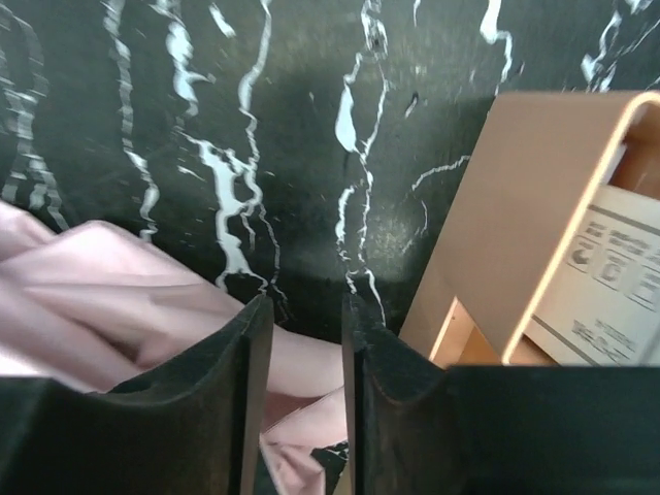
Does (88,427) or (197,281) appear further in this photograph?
(197,281)

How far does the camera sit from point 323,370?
0.186 m

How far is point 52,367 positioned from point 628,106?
7.65 inches

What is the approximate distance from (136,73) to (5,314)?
10.6 centimetres

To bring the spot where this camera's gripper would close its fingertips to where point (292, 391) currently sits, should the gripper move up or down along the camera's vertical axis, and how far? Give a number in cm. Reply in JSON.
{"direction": "down", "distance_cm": 4.1}

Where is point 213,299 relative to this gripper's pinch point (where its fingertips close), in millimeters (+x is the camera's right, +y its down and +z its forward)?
(-42, 3, 44)

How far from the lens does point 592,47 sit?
188 mm

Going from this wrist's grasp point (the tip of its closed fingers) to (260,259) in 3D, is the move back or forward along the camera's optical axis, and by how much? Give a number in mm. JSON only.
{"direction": "forward", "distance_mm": 64}

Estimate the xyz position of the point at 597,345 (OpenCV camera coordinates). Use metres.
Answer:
(0.076, 0.028, 0.126)

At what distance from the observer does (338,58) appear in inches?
7.29

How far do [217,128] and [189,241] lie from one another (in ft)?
0.178

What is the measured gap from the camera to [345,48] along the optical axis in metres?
0.184

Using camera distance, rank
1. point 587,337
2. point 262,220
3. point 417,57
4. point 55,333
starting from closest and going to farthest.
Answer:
point 587,337, point 55,333, point 417,57, point 262,220

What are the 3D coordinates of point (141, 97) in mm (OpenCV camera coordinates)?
(-79, -63, 187)

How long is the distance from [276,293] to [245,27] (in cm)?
11.8

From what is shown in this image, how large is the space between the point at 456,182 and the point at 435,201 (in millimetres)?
13

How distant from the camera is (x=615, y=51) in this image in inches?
7.41

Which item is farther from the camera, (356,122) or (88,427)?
(356,122)

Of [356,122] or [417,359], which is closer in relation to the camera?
[417,359]

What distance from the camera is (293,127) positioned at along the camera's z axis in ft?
0.636

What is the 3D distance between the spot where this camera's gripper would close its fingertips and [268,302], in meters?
0.013

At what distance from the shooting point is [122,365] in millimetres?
172

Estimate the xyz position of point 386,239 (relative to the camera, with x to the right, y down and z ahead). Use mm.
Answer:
(27, -4, 213)

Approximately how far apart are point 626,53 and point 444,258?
0.115 m

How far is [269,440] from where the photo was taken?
0.183 m

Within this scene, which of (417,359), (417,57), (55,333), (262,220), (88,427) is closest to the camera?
(88,427)

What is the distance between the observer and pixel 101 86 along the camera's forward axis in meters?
0.185
